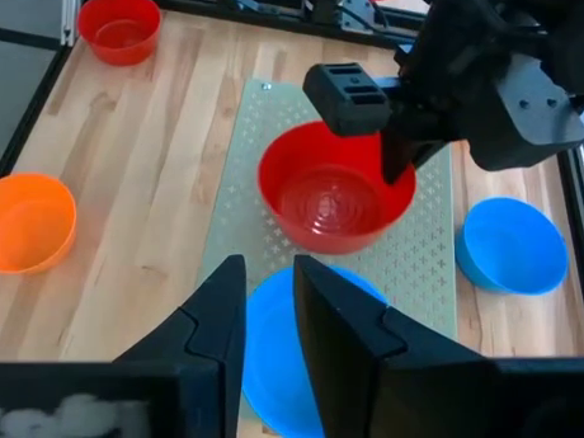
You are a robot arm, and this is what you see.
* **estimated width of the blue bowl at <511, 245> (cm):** 12.4
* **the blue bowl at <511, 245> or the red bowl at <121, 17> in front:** blue bowl
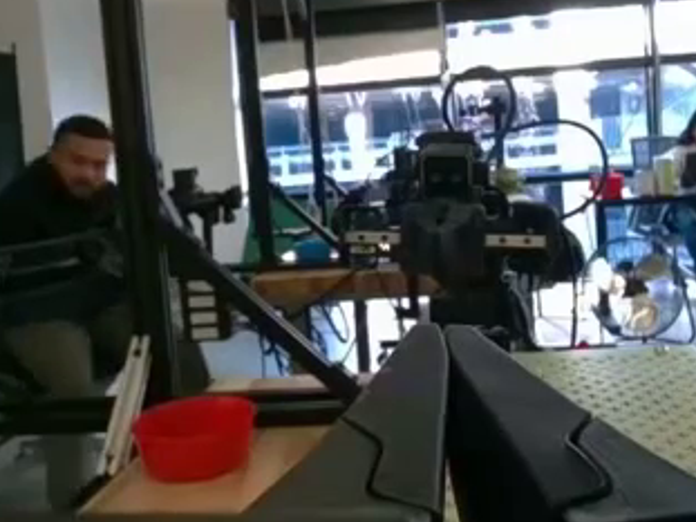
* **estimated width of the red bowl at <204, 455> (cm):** 10.2
